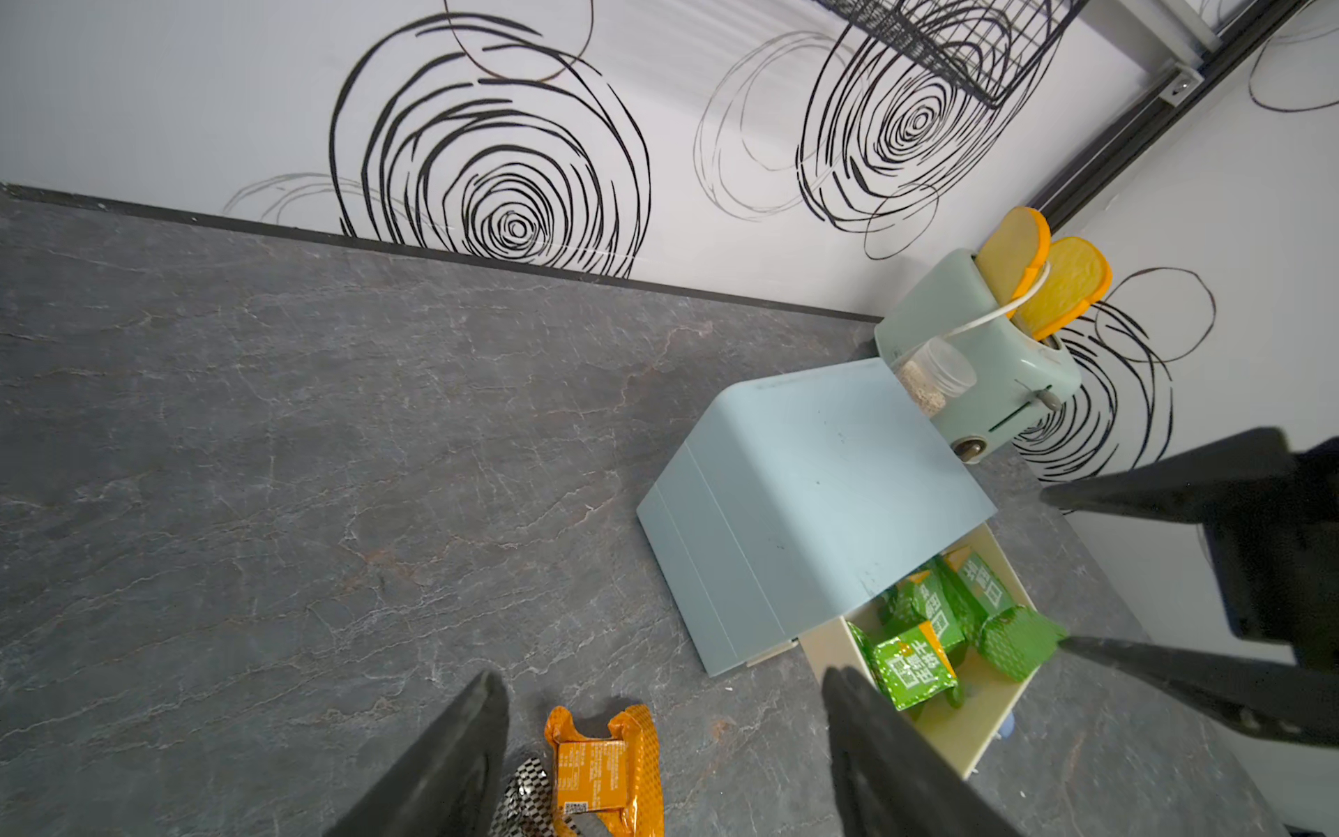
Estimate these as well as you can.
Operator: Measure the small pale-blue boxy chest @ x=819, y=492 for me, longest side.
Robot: Around 221 mm.
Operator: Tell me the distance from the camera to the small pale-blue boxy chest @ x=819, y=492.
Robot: Around 258 mm.
